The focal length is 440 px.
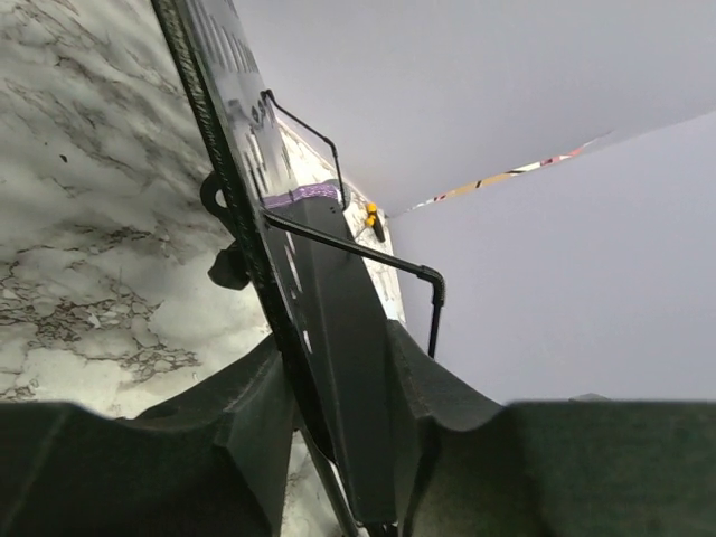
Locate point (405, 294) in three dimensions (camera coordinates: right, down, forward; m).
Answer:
(0.090, 0.043, 0.900)

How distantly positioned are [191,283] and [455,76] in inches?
17.48

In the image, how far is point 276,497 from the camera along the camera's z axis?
9.7cm

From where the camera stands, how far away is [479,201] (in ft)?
2.924

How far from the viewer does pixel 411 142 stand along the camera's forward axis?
0.712 metres

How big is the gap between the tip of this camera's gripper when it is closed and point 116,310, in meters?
0.208

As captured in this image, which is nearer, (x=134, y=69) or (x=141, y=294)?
(x=141, y=294)

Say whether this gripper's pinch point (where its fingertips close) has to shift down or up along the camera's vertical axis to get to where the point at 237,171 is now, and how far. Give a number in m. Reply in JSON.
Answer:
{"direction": "up", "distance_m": 0.044}

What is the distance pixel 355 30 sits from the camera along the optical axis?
0.489 metres

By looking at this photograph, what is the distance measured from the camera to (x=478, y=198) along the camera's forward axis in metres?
0.894

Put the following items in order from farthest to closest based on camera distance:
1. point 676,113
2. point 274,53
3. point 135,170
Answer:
point 676,113, point 274,53, point 135,170

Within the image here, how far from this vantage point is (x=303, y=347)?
0.411 feet

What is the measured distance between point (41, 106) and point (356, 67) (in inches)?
14.25

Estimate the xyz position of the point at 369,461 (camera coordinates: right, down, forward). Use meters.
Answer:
(0.002, 0.057, 0.134)

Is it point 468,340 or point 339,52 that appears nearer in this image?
point 339,52

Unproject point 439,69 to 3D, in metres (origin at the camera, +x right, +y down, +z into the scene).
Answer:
(0.101, -0.265, 0.567)

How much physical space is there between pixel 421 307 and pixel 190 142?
585 mm

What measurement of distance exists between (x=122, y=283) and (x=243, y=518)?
0.878 ft

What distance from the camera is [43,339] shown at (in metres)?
0.241

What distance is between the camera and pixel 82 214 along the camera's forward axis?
282mm

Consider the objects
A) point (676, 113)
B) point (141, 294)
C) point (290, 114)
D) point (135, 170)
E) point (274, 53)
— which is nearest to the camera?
point (141, 294)

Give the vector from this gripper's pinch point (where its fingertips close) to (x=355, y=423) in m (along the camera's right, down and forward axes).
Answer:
(0.005, 0.029, -0.008)

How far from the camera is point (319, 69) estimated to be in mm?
534

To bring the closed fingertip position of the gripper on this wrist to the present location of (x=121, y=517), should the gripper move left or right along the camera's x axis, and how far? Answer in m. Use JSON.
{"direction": "left", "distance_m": 0.016}

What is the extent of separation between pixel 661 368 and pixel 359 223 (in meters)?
0.546

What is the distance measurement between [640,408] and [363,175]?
770 mm

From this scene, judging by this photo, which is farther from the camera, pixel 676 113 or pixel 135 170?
pixel 676 113
